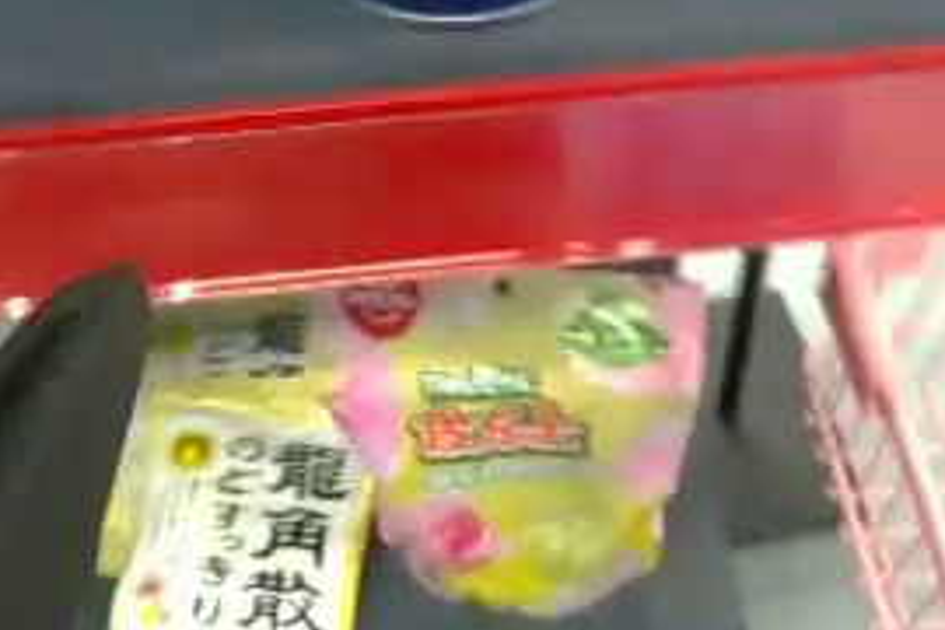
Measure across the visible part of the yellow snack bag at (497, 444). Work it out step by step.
Real size ≈ 15.2 cm
Edges: (355, 444), (684, 444)
Size in pixels = 684 - 355 = 329 px
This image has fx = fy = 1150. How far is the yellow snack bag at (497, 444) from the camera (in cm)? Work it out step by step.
Depth = focal length * real size / size in pixels = 1150 * 15.2 / 329 = 53.1 cm
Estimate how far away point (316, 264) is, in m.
0.249
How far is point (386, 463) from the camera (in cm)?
54.2
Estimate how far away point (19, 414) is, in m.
0.098
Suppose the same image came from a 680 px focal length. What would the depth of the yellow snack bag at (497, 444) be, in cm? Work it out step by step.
Depth = focal length * real size / size in pixels = 680 * 15.2 / 329 = 31.4 cm
